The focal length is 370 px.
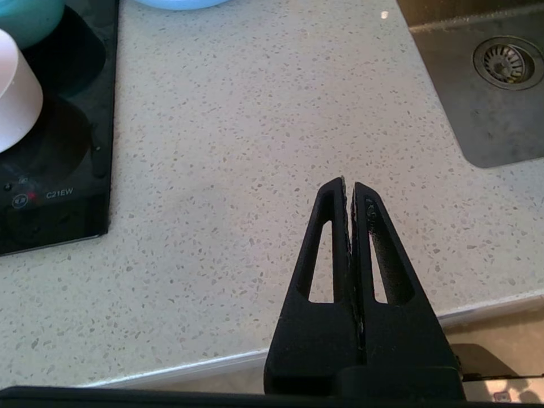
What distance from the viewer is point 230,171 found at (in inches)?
12.07

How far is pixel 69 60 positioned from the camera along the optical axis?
1.254 feet

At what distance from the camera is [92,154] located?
1.083 ft

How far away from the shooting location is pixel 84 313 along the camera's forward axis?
0.913ft

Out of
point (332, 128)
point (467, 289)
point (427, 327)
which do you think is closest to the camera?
point (427, 327)

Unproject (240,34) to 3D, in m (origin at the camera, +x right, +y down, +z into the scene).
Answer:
(-0.030, -0.167, 0.366)

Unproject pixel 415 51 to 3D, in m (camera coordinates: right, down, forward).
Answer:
(0.134, -0.141, 0.328)

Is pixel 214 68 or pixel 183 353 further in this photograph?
pixel 214 68

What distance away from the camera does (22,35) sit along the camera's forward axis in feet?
1.251

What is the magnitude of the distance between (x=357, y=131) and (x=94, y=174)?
0.223m

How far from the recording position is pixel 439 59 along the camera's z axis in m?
0.325

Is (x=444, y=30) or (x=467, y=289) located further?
(x=444, y=30)

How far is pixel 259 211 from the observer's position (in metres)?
0.288

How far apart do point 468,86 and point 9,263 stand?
0.406 meters

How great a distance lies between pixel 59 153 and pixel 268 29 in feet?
0.731

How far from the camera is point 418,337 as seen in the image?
0.078 metres

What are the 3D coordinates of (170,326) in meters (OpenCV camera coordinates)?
(-0.070, 0.087, 0.264)

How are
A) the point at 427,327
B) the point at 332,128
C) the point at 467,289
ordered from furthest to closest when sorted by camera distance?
the point at 332,128 > the point at 467,289 > the point at 427,327

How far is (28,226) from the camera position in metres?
0.308

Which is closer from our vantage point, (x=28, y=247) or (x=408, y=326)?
(x=408, y=326)

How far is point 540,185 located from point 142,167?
321 millimetres

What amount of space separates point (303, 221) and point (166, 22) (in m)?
0.261

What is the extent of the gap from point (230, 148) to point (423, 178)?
0.525 feet
